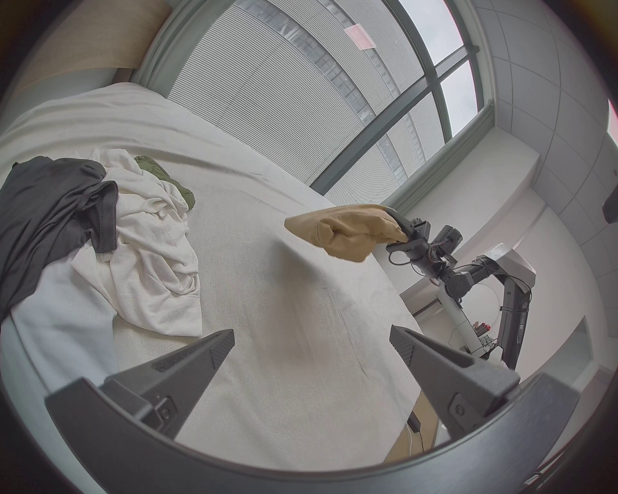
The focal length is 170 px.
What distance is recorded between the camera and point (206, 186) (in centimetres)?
37.1

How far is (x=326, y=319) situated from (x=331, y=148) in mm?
1352

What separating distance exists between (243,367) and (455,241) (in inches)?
19.18

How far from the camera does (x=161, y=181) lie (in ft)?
0.72

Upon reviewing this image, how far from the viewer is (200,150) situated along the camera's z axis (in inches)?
17.47

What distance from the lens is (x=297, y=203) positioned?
77.4 cm

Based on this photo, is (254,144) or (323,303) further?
(254,144)

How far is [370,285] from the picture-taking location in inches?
29.72

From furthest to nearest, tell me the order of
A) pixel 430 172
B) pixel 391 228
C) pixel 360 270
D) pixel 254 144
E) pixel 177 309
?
pixel 430 172 > pixel 254 144 > pixel 360 270 > pixel 391 228 > pixel 177 309

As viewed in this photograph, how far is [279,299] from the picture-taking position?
1.046 ft

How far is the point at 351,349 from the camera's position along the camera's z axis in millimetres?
360

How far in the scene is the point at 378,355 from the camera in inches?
15.99

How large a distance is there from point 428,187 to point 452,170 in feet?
1.51

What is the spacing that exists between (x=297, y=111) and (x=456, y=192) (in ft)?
6.44

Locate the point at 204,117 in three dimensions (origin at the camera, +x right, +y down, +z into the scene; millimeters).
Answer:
(-640, -802, 766)

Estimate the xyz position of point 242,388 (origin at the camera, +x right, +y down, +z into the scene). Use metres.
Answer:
(-0.084, 0.181, 0.164)

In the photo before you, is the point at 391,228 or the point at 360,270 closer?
the point at 391,228

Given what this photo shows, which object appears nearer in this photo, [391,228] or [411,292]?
[391,228]

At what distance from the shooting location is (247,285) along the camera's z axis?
0.942ft

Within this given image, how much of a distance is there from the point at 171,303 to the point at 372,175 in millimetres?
1763

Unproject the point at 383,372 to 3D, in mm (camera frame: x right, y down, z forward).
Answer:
(207, 346, 369)

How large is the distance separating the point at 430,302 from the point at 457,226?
117.1 cm

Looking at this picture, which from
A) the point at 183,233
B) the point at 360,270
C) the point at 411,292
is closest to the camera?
the point at 183,233
